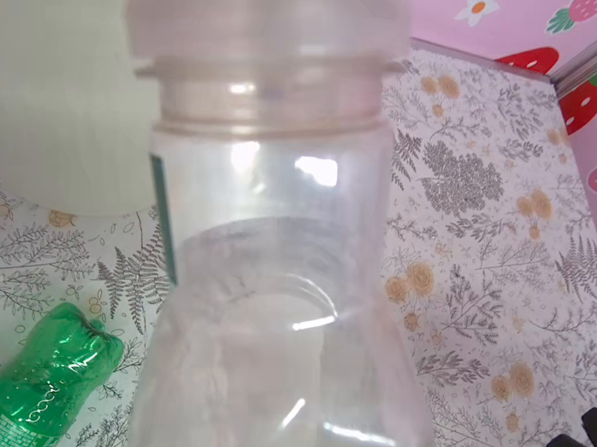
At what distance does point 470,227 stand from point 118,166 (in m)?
0.450

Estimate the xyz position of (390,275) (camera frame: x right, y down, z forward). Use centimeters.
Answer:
(10.8, 6.1, 46.0)

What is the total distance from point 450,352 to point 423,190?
0.650 feet

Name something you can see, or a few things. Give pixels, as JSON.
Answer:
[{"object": "clear plastic bottle", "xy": [277, 265]}]

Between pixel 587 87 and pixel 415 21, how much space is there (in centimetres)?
37.6

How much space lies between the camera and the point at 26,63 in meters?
0.178

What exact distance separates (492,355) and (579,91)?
55.1cm

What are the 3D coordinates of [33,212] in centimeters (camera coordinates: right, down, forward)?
(-23.2, -0.8, 33.7)

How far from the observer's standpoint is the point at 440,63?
63.5 centimetres

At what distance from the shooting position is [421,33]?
0.655 metres

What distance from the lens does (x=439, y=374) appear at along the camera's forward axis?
439 millimetres

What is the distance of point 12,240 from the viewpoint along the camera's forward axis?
1.057ft

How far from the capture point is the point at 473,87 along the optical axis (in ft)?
2.124

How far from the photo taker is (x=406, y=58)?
60.5 centimetres

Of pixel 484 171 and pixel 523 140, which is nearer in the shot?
pixel 484 171

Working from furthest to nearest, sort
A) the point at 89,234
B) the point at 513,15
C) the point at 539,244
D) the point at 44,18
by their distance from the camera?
the point at 513,15 > the point at 539,244 > the point at 89,234 > the point at 44,18

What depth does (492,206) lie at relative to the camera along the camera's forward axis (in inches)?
22.53

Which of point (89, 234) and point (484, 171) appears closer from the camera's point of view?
point (89, 234)
